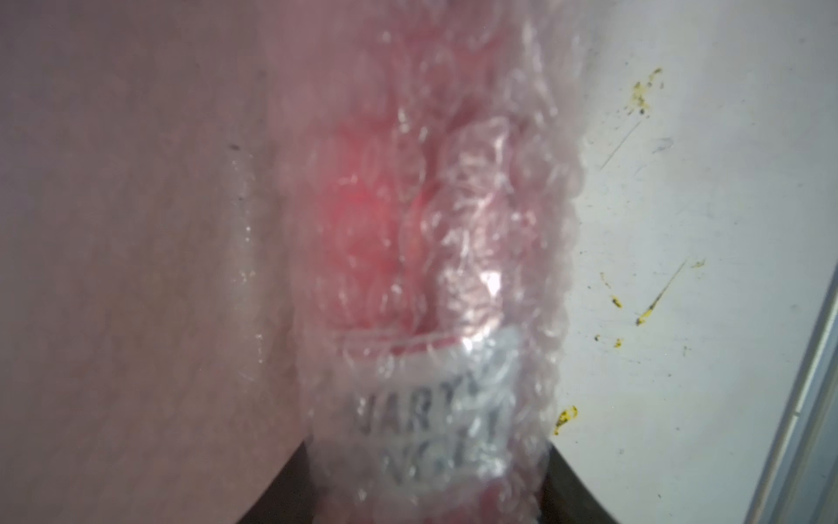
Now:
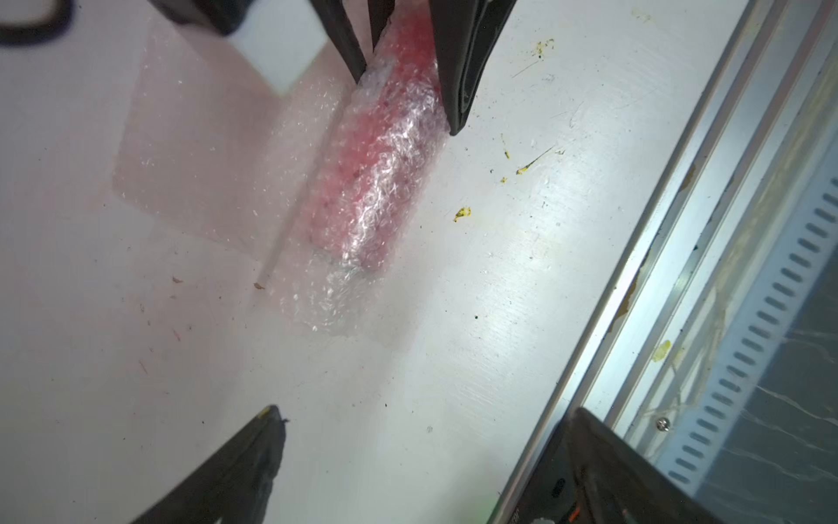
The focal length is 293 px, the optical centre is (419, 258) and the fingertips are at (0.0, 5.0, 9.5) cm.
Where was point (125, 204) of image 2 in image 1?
out of view
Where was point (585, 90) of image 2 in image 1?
[728, 141]
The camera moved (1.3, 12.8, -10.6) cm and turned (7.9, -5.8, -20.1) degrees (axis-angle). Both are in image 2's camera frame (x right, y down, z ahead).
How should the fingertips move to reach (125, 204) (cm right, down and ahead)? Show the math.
Match in image 1: out of view, so can't triangulate
Depth ≈ 21.6 cm
Right of the camera ≈ -21.8 cm
Down from the camera ≈ -3.7 cm
Offset = (right, down, depth) - fingertips = (-21.8, -3.7, 21.6) - (0.0, 5.0, 9.5) = (-21.8, -8.7, 12.1) cm
Would closing now pinch that exact spot? no
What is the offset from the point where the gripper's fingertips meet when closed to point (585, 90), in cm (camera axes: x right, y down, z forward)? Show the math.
Match in image 1: (728, 141)
Lens distortion: small
With the camera's turn undone = (728, 141) rotated by (-7.9, 5.8, 20.1) degrees = (808, 301)
Shift in x = 808 - 585 = 223 px
Pixels from centre = 808 - 419 = 389 px
Depth = (focal length * move right - pixels from centre * move ahead) / shift = (293 * 1.3 - 389 * (-10.6)) / 223 = (380.9 - (-4123.4)) / 223 = 4504.3 / 223 = 20.2 cm
Right of the camera ≈ 11.4 cm
Down from the camera ≈ -10.9 cm
Offset = (right, down, depth) - fingertips = (11.4, -10.9, 20.2) - (0.0, 5.0, 9.5) = (11.4, -15.9, 10.7) cm
Would closing now pinch that exact spot? no
